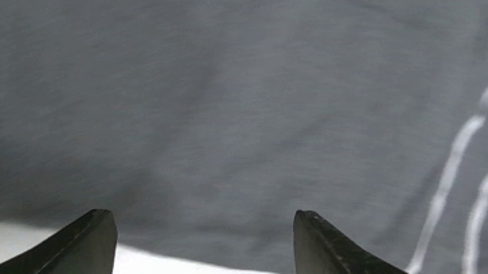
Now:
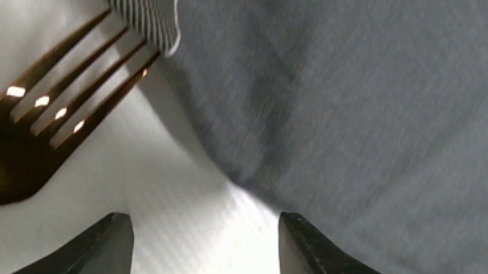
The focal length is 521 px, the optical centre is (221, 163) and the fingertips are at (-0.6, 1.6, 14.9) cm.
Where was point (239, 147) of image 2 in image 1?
out of view
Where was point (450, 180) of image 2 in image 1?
[229, 136]
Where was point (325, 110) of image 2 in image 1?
[38, 124]
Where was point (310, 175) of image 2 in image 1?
[53, 187]
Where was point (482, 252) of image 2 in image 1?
[298, 187]
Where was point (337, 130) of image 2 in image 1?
[62, 137]
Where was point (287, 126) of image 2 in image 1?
[3, 152]
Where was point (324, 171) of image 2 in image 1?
[65, 179]
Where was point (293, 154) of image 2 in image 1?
[24, 174]
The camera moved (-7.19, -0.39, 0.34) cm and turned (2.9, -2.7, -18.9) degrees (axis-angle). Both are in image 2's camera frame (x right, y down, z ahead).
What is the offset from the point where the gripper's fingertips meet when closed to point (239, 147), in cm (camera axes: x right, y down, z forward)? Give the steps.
Match in image 1: out of view, so can't triangulate
Estimated depth ≈ 14.6 cm
Right of the camera = (x − centre x) × depth / focal length = (239 − 221) × 14.6 / 521 = 0.5 cm
Down from the camera = (y − centre y) × depth / focal length = (147 − 163) × 14.6 / 521 = -0.4 cm
Offset = (right, down, depth) − fingertips = (0.5, -0.4, 14.6) − (-0.6, 1.6, 14.9) = (1.1, -2.0, -0.3) cm
Would the fingertips close on that exact spot? maybe
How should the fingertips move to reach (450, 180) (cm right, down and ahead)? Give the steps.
Match in image 1: (229, 136)
Lens distortion: small
Corrected for the turn = (229, 136) rotated by (-2.9, 2.7, 18.9) degrees = (257, 170)
Parallax in x = 257 − 450 = -193 px
Pixels from centre = 257 − 221 = 36 px
Depth = (focal length × move right − pixels from centre × move ahead) / parallax = (521 × (-7.19) − 36 × 0.34) / (-193) = (-3745.99 − 12.24) / (-193) = -3758.23 / (-193) = 19.5 cm
Right of the camera = (x − centre x) × depth / focal length = (450 − 221) × 19.5 / 521 = 8.6 cm
Down from the camera = (y − centre y) × depth / focal length = (180 − 163) × 19.5 / 521 = 0.6 cm
Offset = (right, down, depth) − fingertips = (8.6, 0.6, 19.5) − (-0.6, 1.6, 14.9) = (9.2, -1.0, 4.6) cm
Would the fingertips close on that exact spot? no
